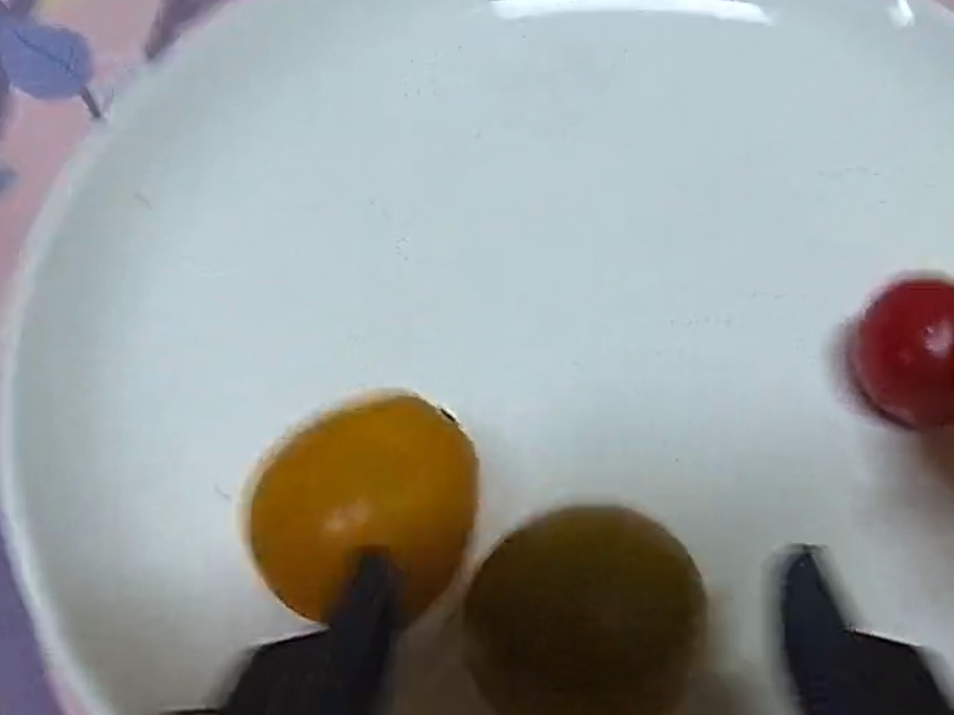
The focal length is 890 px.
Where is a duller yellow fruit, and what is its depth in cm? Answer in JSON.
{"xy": [585, 619], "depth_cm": 12.5}
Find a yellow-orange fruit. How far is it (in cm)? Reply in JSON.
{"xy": [362, 500], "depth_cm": 13.2}
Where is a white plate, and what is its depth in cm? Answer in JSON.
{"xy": [596, 152], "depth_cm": 21.7}
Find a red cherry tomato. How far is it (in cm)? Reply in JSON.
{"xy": [915, 352], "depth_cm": 16.2}
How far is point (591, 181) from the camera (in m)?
0.212
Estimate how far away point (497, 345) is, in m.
0.187
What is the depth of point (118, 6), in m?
0.247
